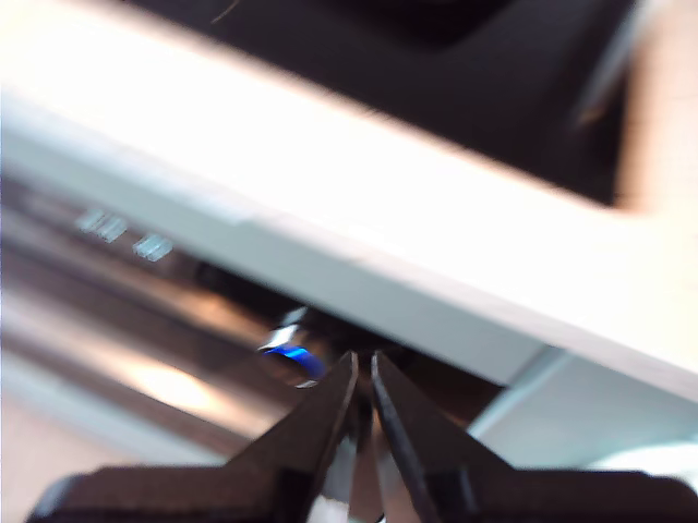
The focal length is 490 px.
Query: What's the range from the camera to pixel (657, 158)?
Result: Approximately 0.24 m.
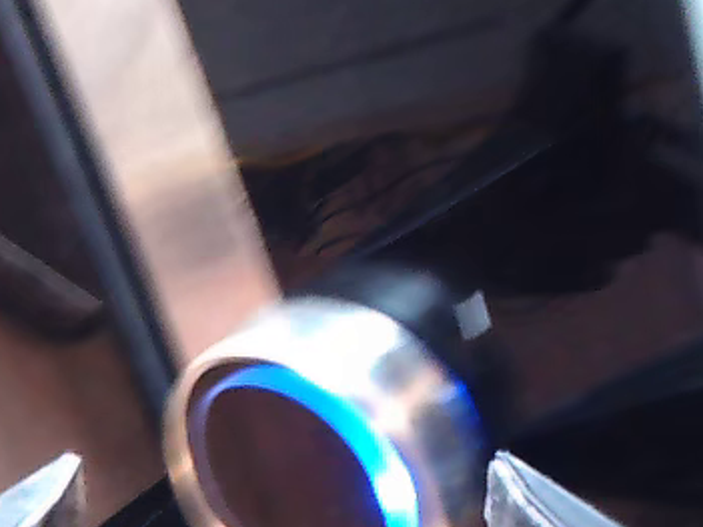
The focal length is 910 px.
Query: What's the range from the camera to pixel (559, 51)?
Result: Approximately 0.12 m.
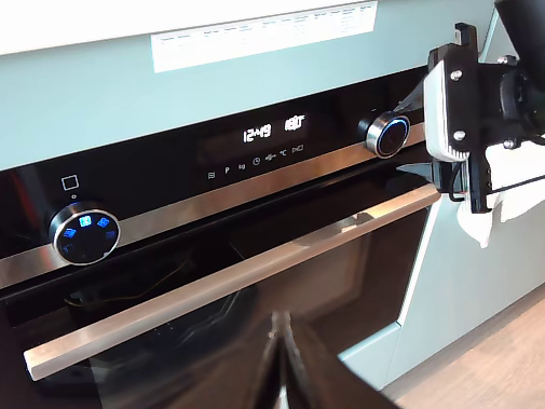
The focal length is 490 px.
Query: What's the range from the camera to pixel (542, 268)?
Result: Approximately 1.18 m.
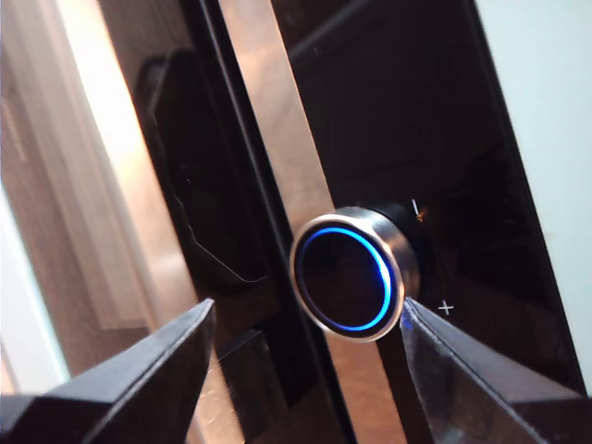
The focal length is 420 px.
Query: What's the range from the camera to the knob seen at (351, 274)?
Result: Approximately 0.16 m.
